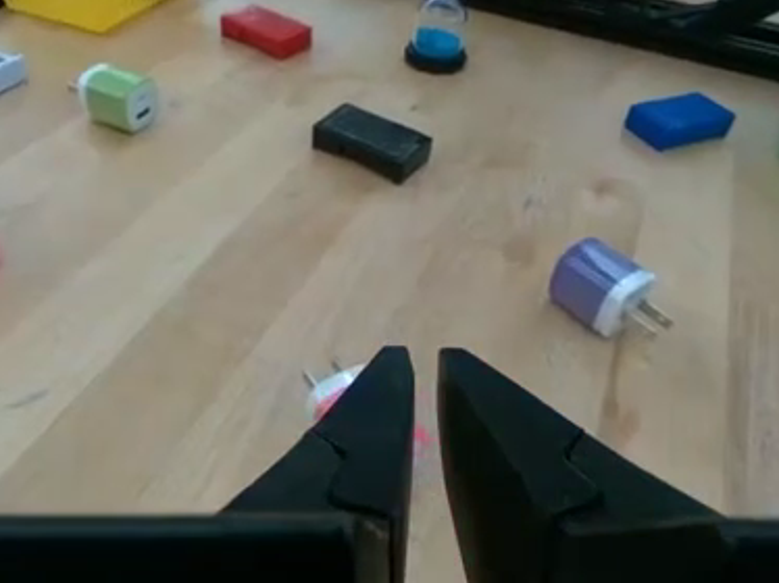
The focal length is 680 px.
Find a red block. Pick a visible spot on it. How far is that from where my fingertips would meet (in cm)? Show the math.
Where the fingertips would meet: at (422, 371), depth ≈ 11.0 cm
Red block: at (255, 26), depth ≈ 48.4 cm
Ahead = object depth − fingertip depth = 48.4 − 11.0 = 37.4 cm
Right of the fingertips ≈ -8.5 cm
Down from the fingertips ≈ -18.3 cm
Total distance = √(ahead² + right² + down²) = √(37.4² + (-8.5)² + (-18.3)²) = 42.5 cm
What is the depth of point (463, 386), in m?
0.090
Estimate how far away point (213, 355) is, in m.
0.277
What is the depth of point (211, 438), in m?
0.247
